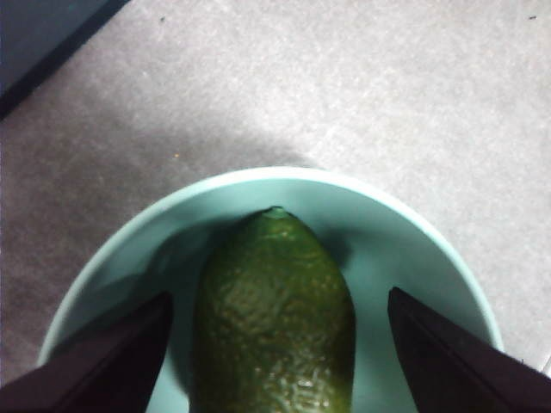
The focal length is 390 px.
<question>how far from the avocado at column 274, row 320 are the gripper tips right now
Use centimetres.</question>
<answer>2.3cm</answer>
